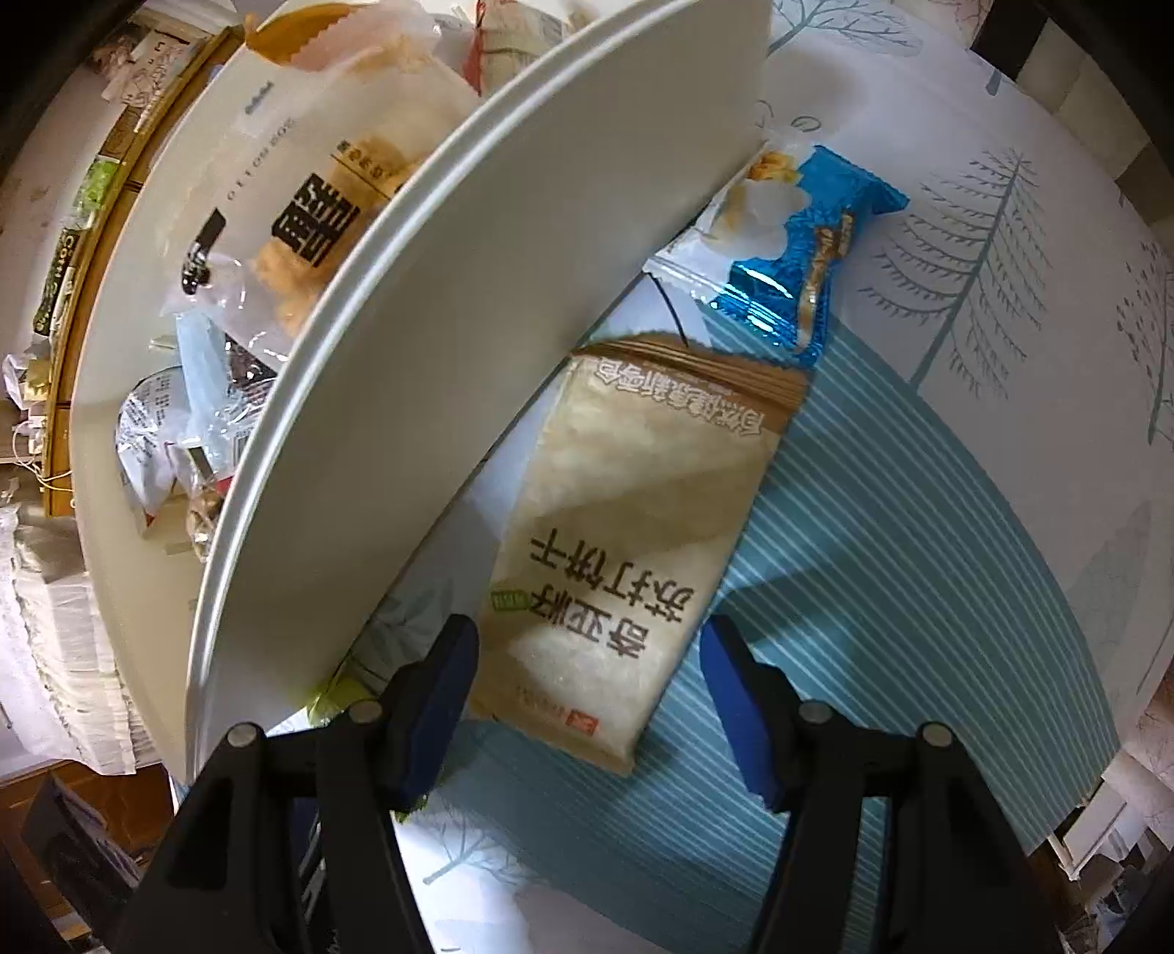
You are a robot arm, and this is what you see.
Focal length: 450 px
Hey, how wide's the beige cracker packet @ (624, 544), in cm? 6 centimeters
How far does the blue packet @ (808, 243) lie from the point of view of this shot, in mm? 91 millimeters
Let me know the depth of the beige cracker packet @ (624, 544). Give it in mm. 118 millimeters
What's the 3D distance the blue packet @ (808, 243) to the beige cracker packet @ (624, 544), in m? 0.09 meters
